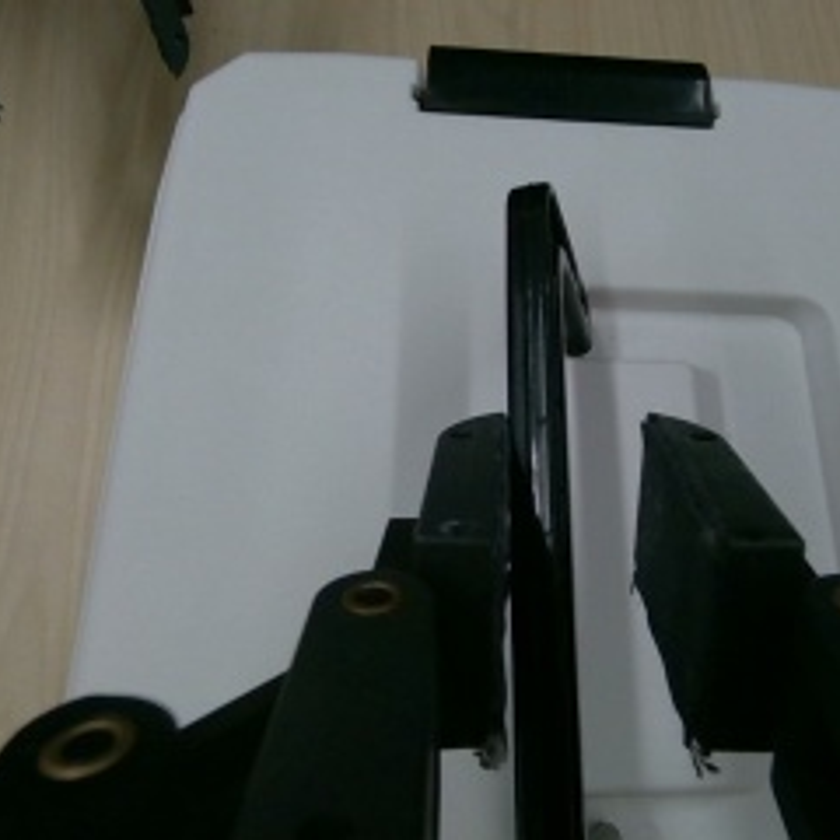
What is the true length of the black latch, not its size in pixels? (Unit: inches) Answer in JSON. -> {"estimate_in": 2.7}
